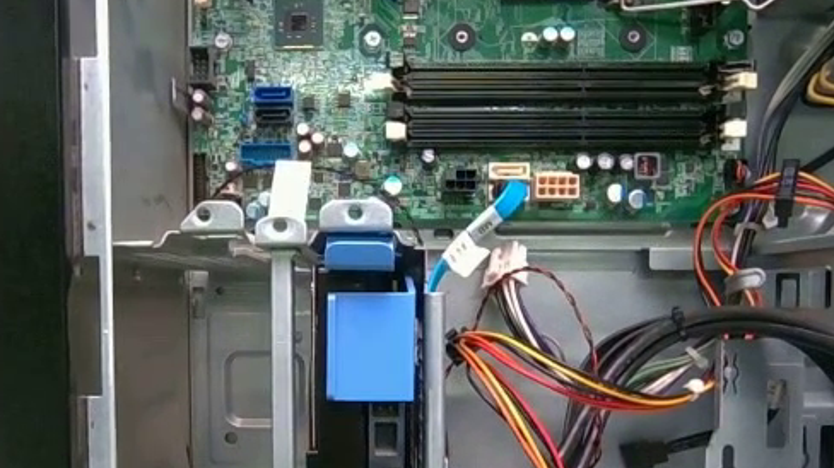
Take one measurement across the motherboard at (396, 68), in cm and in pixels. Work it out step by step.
Physical size ≈ 23.5 cm
Endpoints: (192, 68), (742, 68)
Apparent size = 742 − 192 = 550 px
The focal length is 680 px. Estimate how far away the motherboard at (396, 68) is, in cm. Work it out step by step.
Distance from the camera = focal length × physical size ÷ apparent size = 680 × 23.5 ÷ 550 = 29.1 cm
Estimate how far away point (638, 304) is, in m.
0.311
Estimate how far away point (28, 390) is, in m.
0.148
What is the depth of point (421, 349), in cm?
17.4
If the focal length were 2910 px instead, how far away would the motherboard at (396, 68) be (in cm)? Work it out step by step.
Distance from the camera = focal length × physical size ÷ apparent size = 2910 × 23.5 ÷ 550 = 124.3 cm
